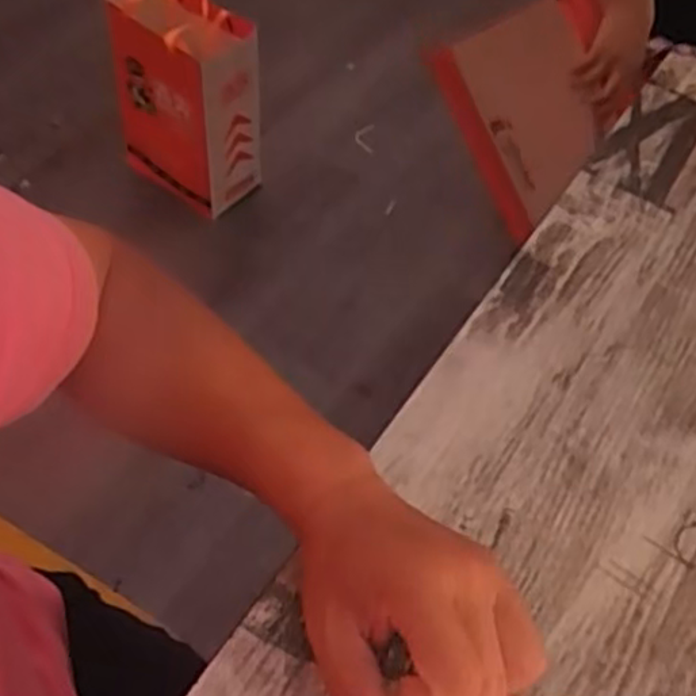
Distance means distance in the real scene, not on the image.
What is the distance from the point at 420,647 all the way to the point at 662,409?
28.1cm

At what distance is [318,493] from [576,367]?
23.1 centimetres

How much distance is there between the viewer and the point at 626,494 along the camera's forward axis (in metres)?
0.52

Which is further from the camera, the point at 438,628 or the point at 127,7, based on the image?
the point at 127,7

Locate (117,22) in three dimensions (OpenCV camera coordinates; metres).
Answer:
(-0.376, -0.531, 1.374)

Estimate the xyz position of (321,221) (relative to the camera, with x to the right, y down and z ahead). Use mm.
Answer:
(-54, -258, 1727)

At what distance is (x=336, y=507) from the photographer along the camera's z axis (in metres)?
0.41

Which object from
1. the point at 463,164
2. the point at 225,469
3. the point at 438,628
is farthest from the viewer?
the point at 463,164

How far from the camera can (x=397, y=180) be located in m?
1.67

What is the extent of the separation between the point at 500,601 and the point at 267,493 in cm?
12.7

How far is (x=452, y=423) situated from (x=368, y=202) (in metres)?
1.20

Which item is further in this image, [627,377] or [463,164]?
[463,164]

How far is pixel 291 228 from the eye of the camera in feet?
5.71

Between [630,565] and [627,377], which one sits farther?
[627,377]

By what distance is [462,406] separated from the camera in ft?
1.79

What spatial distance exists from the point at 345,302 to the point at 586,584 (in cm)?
113.0

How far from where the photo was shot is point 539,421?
0.54 meters

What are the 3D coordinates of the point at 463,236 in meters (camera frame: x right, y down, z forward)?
(0.213, -0.206, 1.564)

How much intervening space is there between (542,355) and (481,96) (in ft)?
2.68

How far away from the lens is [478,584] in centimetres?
37.2

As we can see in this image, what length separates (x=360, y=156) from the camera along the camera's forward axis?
5.710ft

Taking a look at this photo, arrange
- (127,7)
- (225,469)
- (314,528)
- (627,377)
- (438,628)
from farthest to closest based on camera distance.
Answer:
(127,7) > (627,377) > (225,469) > (314,528) > (438,628)

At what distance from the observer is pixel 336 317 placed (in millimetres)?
1574
